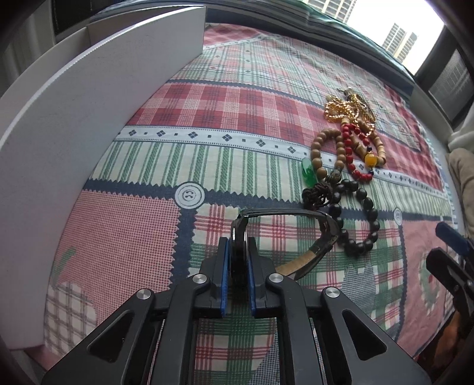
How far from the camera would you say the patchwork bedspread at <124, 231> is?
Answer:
4.6 inches.
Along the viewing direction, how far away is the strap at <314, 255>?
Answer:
4.4 inches.
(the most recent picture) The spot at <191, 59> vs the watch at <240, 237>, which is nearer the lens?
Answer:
The watch at <240, 237>.
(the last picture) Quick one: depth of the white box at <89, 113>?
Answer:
4.0 inches.
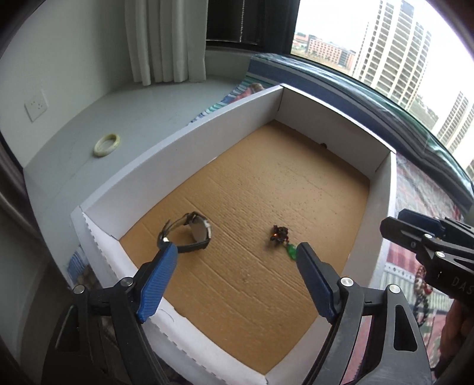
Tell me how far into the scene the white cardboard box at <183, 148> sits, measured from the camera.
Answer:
9.6 inches.
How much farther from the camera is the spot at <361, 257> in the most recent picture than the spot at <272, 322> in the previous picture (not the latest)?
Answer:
3.3 inches.
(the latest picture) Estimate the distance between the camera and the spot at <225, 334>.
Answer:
6.9 inches.
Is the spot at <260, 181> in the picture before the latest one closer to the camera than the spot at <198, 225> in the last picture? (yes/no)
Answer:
Yes.
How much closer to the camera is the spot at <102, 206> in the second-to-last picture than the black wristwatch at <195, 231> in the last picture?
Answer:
4.9 inches.
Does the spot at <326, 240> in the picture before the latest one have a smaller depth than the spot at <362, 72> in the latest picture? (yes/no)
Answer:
Yes.
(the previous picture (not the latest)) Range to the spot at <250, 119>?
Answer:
7.1 inches.
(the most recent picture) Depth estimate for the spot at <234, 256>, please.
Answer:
9.3 inches.
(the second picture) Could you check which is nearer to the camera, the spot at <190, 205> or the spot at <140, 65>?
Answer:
The spot at <190, 205>.
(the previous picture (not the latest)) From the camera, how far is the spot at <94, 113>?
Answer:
4.3 inches.
